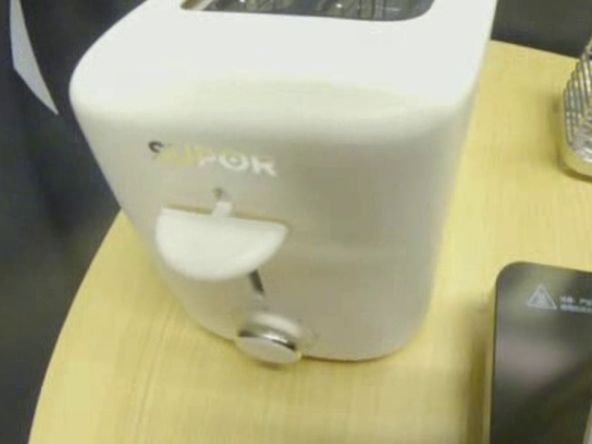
(1) Check whether the distance from the camera to pixel [474, 172] is below 50 cm. (Y/N)
Solution: Y
(2) what depth is pixel [394, 137] at
Solution: ~11.4 cm
(3) Estimate the true distance between pixel [198, 327] and pixel [394, 137].
Solution: ~19.0 cm
